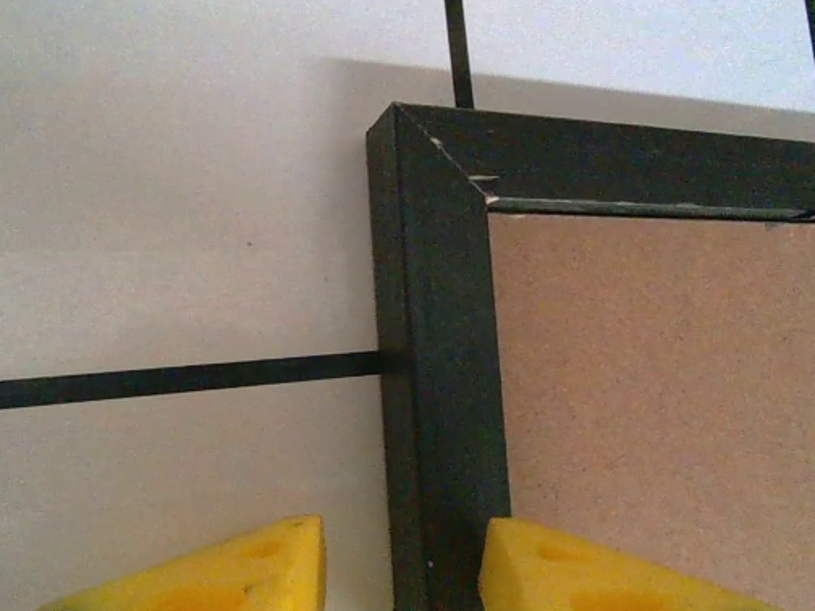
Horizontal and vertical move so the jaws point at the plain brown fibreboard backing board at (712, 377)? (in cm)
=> Right: 6.1 cm, up: 0.5 cm.
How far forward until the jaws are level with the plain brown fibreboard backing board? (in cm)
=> 4.0 cm.
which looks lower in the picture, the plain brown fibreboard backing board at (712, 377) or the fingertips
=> The fingertips.
